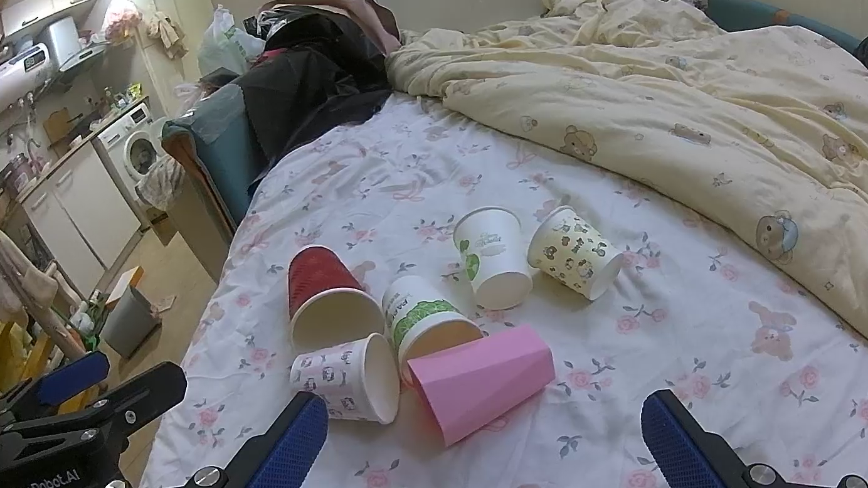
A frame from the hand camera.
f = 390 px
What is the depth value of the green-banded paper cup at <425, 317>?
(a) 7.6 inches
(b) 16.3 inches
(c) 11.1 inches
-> c
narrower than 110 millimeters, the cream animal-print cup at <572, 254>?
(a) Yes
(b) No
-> a
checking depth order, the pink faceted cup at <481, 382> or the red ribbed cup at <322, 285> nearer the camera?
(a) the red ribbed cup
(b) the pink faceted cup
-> b
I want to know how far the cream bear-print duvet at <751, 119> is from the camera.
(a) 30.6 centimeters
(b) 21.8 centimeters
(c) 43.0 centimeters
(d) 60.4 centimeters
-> c
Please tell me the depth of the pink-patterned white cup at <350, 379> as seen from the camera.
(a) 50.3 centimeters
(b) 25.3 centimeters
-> b
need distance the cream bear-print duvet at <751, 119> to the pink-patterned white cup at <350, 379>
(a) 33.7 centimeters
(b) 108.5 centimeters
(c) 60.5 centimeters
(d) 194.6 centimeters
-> c
